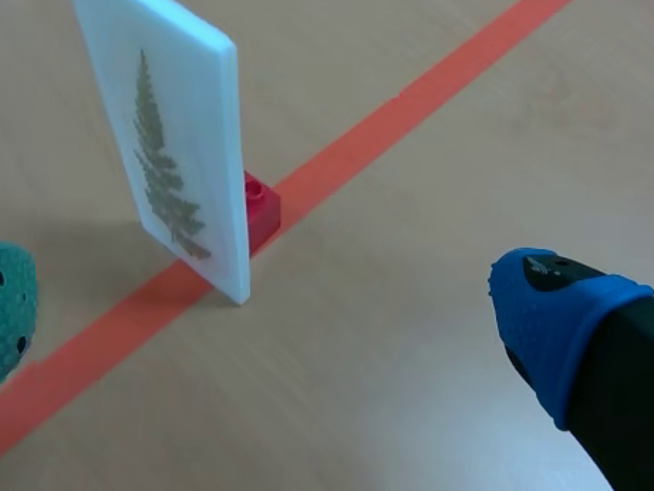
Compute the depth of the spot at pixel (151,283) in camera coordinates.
approximately 21.9 cm

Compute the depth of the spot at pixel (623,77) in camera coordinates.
approximately 29.2 cm

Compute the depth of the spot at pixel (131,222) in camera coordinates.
approximately 23.4 cm

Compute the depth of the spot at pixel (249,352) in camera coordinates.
approximately 20.5 cm

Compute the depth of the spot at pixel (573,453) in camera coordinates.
approximately 18.9 cm

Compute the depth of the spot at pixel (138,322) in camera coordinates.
approximately 21.0 cm

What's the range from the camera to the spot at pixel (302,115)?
approximately 26.9 cm

